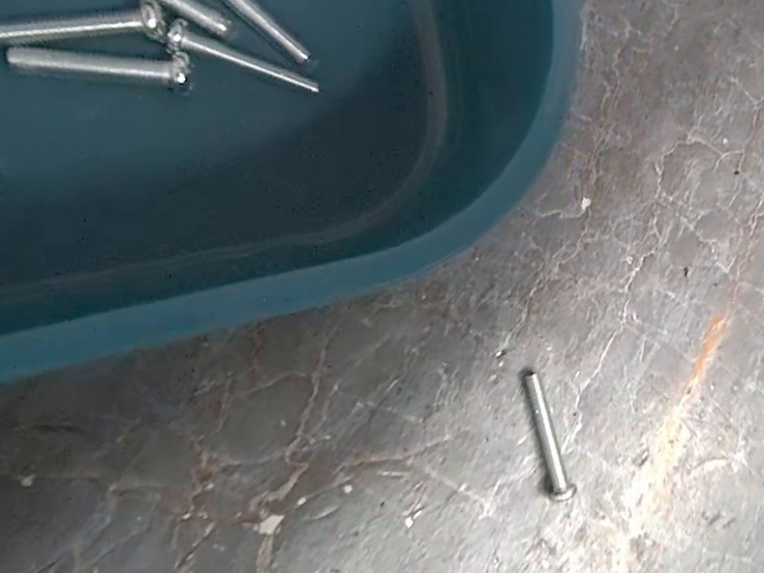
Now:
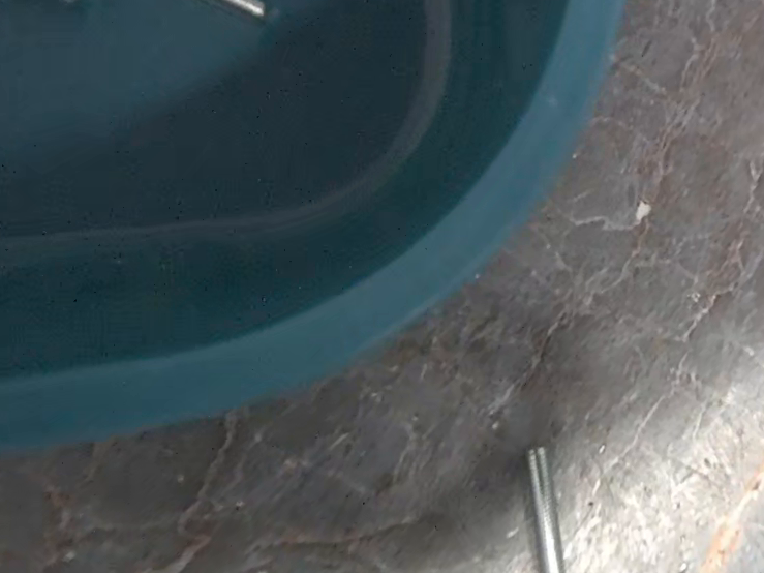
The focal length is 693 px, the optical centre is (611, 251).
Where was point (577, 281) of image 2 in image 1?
[546, 256]
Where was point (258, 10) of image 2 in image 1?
[314, 89]
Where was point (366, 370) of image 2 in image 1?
[407, 332]
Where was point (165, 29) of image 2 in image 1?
[251, 107]
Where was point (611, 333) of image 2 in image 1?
[574, 291]
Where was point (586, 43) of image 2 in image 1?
[563, 77]
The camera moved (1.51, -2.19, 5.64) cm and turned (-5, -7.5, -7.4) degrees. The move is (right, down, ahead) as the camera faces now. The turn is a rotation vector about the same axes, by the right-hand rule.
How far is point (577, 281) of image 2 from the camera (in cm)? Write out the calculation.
Match in image 1: (546, 256)
Lens distortion: small
Without the rotation = (546, 256) rotated by (5, 7.5, 7.4) degrees = (640, 193)
Shift in y = 193 − 281 = -88 px
Pixels from centre = 193 − 251 = -58 px
Depth = (focal length × move down − pixels from centre × move ahead) / shift = (693 × (-2.19) − (-58) × 5.64) / (-88) = (-1517.67 − (-327.12)) / (-88) = -1190.55 / (-88) = 13.5 cm
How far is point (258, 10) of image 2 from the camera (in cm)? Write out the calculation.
Match in image 1: (314, 89)
Lens distortion: small, but non-square pixels can throw off triangulation
Depth ≈ 11.6 cm
